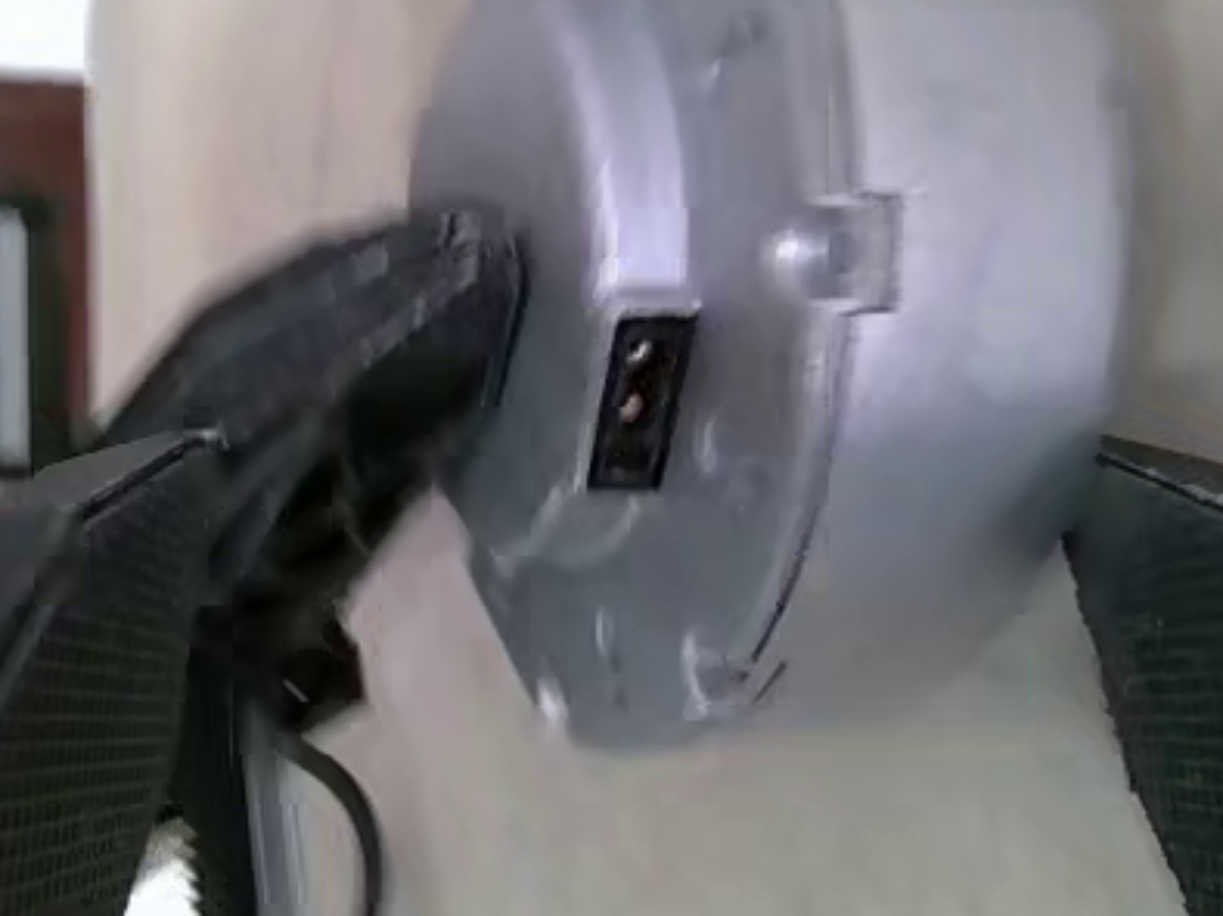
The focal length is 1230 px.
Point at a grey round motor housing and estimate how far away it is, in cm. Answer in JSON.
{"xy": [951, 138], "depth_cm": 8.1}
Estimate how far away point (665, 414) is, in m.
0.103
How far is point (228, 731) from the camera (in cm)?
14.9
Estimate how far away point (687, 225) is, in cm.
9.8
